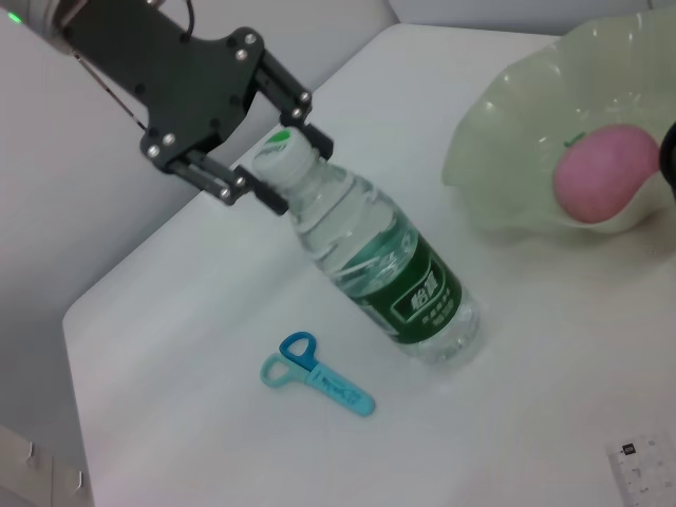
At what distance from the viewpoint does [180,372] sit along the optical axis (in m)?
0.586

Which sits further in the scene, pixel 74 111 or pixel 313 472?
pixel 74 111

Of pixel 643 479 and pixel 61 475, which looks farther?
pixel 61 475

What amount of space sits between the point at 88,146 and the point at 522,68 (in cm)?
54.1

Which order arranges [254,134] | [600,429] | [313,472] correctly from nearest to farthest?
[600,429] → [313,472] → [254,134]

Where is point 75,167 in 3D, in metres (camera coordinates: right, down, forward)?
(-0.332, -0.108, 0.796)

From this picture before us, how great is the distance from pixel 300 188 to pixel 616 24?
0.993ft

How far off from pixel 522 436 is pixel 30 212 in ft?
2.165

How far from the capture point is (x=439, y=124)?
635 millimetres

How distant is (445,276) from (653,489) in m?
0.155

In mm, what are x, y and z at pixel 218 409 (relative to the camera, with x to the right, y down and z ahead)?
(-103, 125, 520)

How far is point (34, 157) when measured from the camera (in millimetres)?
770

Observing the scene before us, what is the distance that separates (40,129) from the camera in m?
0.764

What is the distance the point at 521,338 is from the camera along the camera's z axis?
0.402 meters

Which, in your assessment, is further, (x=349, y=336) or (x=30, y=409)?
(x=30, y=409)

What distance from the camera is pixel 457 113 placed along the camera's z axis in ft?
2.067

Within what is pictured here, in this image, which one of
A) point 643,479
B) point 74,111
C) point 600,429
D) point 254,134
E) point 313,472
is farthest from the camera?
point 254,134

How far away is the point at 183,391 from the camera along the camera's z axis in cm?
56.3

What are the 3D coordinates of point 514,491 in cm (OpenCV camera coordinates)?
(8.9, 12.4, 33.8)

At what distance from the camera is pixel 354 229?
1.126 feet

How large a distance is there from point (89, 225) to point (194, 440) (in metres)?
0.421

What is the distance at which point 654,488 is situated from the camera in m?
0.286

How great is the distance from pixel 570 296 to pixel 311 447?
198mm
